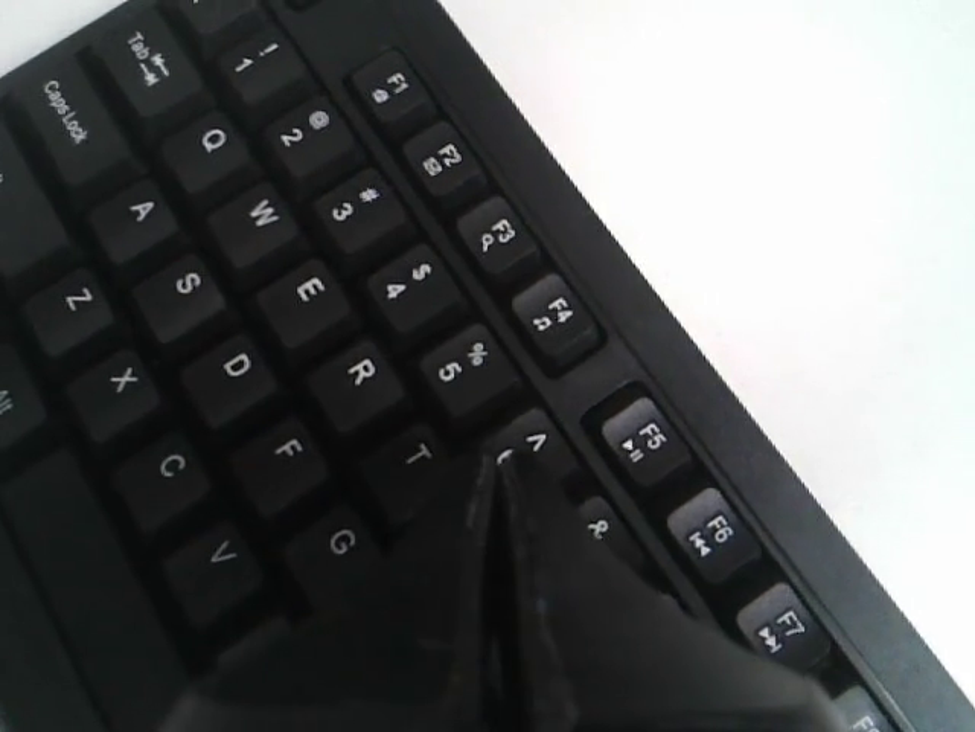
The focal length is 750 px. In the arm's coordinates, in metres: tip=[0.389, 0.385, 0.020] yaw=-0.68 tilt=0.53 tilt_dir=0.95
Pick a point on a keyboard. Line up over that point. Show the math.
Keyboard: at (306, 273)
Going straight down, the gripper lands at: (495, 539)
Error right in the picture: about -0.038 m
Error up in the picture: about 0.048 m
Picture right, in the arm's axes = (cos(yaw), sin(yaw)) = (cos(-0.68), sin(-0.68)) = (0.778, -0.629)
Picture up, in the arm's axes = (-sin(yaw), cos(yaw)) = (0.629, 0.778)
Move = error right * picture right + error up * picture up = -0.038 * (0.778, -0.629) + 0.048 * (0.629, 0.778) = (0.001, 0.061) m
New position = tip + move = (0.389, 0.385) + (0.001, 0.061) = (0.390, 0.446) m
Length of the move = sqrt(0.001^2 + 0.061^2) = 0.061 m
Lined up already (within 0.02 m)? 0.061 >= 0.02, so no
